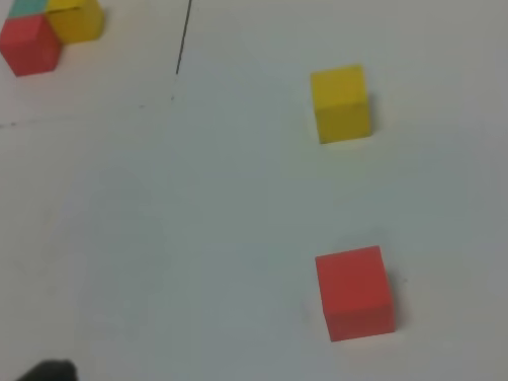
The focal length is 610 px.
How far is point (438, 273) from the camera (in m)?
0.405
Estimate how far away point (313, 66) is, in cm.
55.0
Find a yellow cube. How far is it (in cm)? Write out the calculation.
Location: (340, 103)
Endpoints: (335, 69), (346, 140)
Apparent size = sqrt((346 - 335)^2 + (140 - 69)^2) = 72 px
True size: about 5.5 cm
Distance from the camera = focal length * true size / apparent size = 610 * 5.5 / 72 = 46.6 cm
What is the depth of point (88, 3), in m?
0.611
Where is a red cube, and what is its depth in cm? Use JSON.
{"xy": [353, 293], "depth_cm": 36.5}
